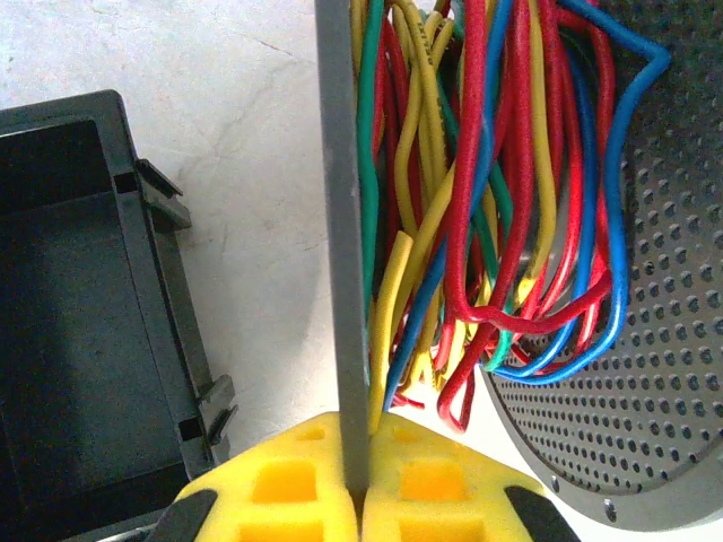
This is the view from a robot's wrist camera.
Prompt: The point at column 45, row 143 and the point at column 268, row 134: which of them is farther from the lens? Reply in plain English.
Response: That would be the point at column 268, row 134.

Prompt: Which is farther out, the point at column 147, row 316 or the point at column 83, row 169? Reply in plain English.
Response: The more distant is the point at column 83, row 169.

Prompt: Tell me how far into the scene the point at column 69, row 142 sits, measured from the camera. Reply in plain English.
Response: Roughly 16.8 cm from the viewpoint.

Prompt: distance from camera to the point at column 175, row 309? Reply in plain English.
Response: Roughly 18.0 cm from the viewpoint.

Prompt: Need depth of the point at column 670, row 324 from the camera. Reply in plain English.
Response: The point at column 670, row 324 sits about 9.6 cm away.

